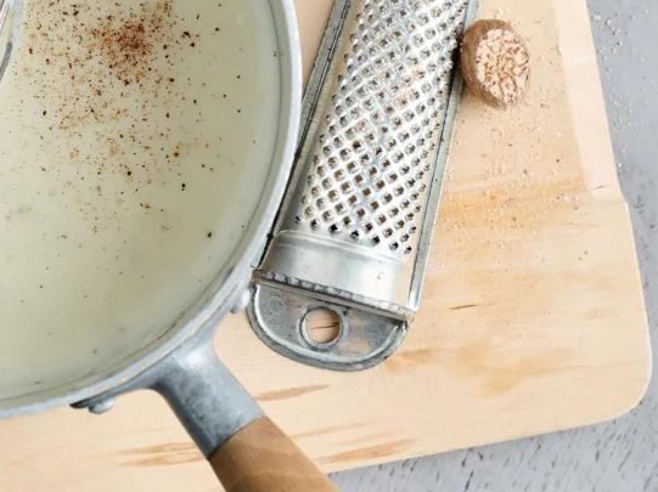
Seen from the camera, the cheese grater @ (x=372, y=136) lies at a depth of 473 mm.
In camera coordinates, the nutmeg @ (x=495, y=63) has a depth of 471 mm.
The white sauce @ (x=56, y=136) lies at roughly 453 mm from the camera.
